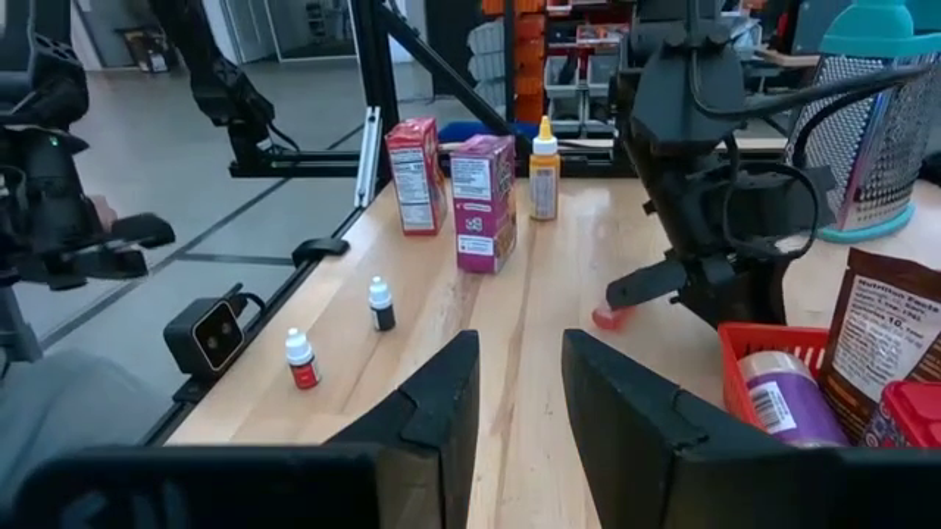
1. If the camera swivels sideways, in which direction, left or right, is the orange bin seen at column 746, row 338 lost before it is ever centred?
left
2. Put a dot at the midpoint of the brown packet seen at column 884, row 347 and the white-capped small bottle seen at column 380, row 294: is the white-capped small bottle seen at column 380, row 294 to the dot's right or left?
left
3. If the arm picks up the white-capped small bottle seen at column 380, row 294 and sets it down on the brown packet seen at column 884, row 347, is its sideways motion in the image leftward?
no
